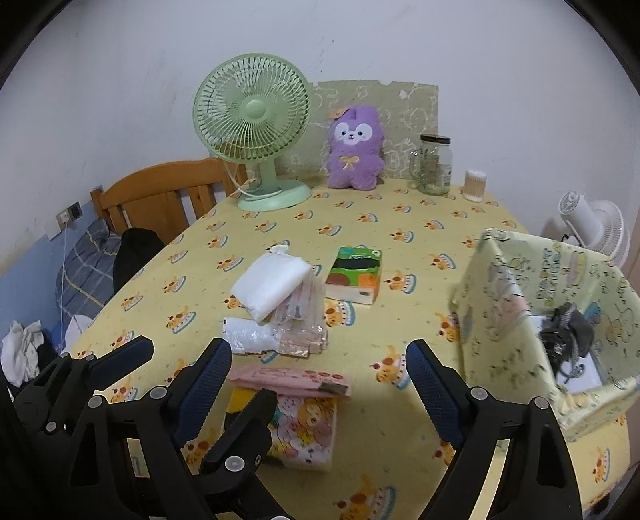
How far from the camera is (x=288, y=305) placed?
0.211 metres

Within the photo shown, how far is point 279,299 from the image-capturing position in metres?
0.208

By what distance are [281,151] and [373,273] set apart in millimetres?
319

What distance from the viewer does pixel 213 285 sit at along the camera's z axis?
0.300 metres

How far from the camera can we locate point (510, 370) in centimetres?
9.3

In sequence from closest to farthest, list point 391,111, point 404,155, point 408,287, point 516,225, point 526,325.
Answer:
point 526,325 < point 408,287 < point 516,225 < point 391,111 < point 404,155

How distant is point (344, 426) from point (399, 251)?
245 millimetres

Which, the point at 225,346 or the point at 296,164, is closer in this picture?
the point at 225,346

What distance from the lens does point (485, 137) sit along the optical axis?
1.555ft

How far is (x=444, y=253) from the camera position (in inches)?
12.42

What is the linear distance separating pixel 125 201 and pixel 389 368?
118.4 cm

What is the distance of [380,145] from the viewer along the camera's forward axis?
51.5 cm

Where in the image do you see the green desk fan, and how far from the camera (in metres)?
[251, 119], 0.344 metres

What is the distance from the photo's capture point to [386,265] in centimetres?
30.3

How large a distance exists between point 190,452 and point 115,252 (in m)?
0.998

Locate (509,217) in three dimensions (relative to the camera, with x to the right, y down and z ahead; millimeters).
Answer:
(415, -126, 405)

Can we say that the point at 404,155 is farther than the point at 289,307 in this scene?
Yes

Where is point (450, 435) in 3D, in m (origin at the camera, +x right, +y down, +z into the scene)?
(0.044, 0.053, 0.061)
